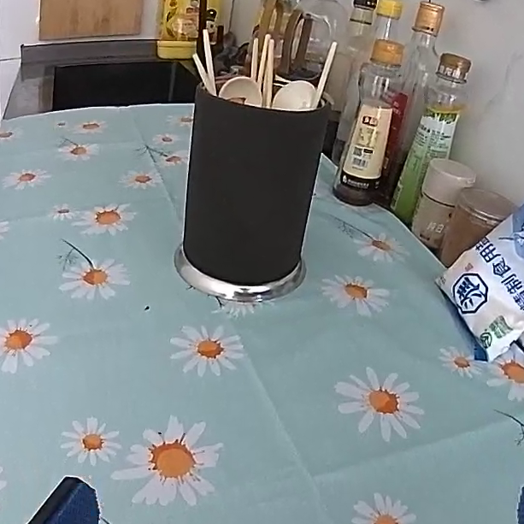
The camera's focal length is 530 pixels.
The black cylindrical utensil holder located at [255, 159] is how far from the camera? A rough figure will do.
Answer: 0.37 meters.
Ignore everything else; how wide is the black cylindrical utensil holder located at [255, 159]? A rough figure will do.
Answer: 0.10 meters.
Guess how far the daisy-print cloth located at [307, 472] is from the lens. A rough figure will do.
Answer: 0.32 meters.
What is the true 3D distance from the black cylindrical utensil holder located at [255, 159] to the daisy-print cloth located at [307, 472]? A rough figure will do.
Answer: 0.22 meters.
